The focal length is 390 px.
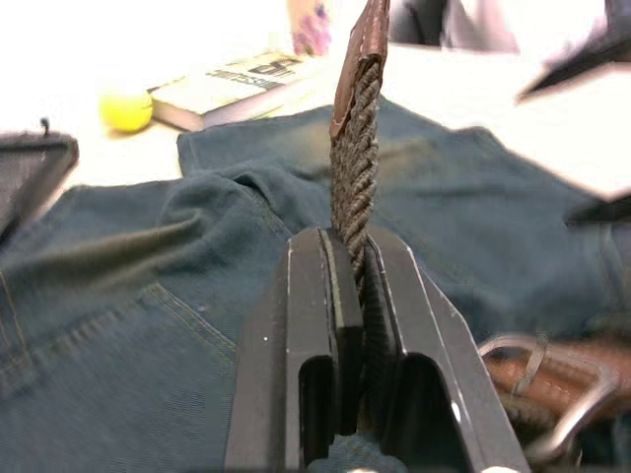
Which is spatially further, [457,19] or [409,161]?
[457,19]

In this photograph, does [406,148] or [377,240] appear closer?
[377,240]

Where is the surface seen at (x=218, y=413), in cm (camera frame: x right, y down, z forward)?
(-4.7, 9.0, 19.5)

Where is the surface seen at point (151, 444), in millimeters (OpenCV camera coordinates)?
(-76, 101, 184)

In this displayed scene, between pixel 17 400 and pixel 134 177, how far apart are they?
10.58 inches

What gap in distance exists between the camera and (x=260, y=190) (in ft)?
1.103

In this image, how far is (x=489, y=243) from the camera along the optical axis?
281 millimetres

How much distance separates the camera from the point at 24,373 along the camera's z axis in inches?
8.32

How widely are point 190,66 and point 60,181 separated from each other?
0.943 ft

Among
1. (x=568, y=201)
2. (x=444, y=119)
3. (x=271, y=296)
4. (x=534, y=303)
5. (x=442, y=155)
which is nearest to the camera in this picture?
(x=271, y=296)

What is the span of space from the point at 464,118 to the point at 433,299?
0.475m

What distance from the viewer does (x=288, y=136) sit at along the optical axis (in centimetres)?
45.9

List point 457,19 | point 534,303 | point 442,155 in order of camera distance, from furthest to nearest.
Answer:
1. point 457,19
2. point 442,155
3. point 534,303

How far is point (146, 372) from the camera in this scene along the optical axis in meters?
0.215

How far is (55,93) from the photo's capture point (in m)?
0.492

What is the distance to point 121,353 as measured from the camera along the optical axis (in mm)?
225

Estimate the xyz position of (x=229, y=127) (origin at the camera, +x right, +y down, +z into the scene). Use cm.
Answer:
(-10.1, -12.7, 47.5)

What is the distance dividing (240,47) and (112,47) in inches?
8.32

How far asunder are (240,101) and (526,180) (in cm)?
34.6

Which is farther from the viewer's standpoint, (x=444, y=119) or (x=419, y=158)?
(x=444, y=119)

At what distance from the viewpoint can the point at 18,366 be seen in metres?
0.214

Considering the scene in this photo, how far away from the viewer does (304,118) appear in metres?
0.497

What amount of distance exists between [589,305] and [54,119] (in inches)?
23.40
